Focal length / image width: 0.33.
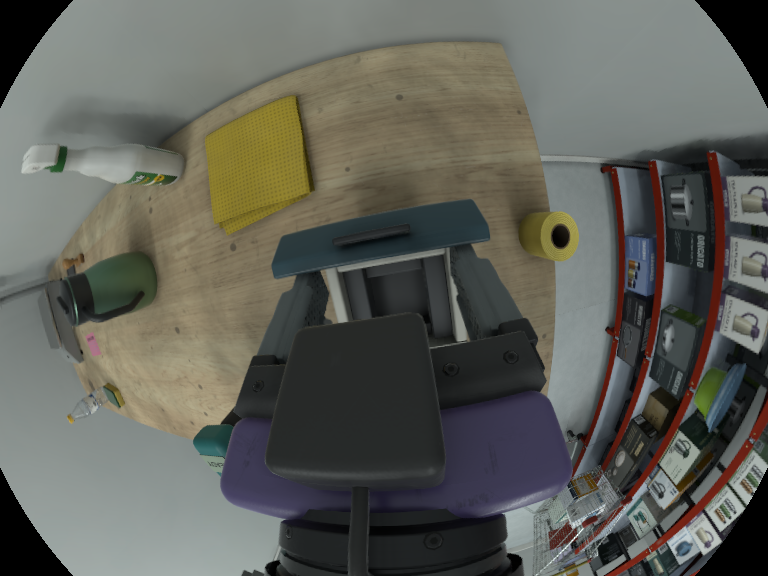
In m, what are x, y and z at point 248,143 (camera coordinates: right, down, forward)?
(-0.182, -0.194, 0.272)

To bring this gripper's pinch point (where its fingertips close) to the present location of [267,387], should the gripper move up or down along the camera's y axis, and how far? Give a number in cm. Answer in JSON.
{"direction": "down", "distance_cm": 4.6}

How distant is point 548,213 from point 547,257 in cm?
4.9

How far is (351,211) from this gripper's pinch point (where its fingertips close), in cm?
16.6

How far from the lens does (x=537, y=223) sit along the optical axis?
24.2 centimetres

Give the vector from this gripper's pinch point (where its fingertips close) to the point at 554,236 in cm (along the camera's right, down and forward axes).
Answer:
(20.9, -5.0, 10.3)

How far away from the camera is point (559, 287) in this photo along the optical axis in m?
1.18

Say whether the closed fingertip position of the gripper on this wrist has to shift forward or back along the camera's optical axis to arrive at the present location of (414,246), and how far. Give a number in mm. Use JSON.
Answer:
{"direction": "back", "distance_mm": 26}

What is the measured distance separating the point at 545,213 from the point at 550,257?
5.1 cm

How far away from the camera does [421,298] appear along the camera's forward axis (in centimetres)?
30.5

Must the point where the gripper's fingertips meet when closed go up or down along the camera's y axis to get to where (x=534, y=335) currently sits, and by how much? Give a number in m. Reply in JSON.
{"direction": "down", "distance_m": 0.030}

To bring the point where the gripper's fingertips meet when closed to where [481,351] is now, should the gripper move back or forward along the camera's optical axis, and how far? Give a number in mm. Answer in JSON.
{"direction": "back", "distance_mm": 89}

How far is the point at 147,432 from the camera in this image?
2.923 ft

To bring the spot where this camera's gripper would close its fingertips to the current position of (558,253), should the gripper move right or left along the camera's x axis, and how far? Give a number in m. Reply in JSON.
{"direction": "right", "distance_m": 0.193}

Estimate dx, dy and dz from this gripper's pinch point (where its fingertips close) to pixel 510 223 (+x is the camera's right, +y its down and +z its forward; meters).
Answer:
(0.158, -0.067, 0.130)

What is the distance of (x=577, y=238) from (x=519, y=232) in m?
0.08

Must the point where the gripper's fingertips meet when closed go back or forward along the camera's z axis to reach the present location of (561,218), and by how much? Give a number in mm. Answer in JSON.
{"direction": "forward", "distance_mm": 69}

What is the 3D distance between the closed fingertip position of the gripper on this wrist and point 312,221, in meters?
0.18

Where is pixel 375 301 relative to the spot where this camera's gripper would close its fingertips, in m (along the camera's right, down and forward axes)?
(-0.011, 0.030, 0.152)

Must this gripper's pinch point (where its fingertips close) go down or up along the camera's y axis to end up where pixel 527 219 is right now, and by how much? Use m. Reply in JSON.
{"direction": "up", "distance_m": 0.070}
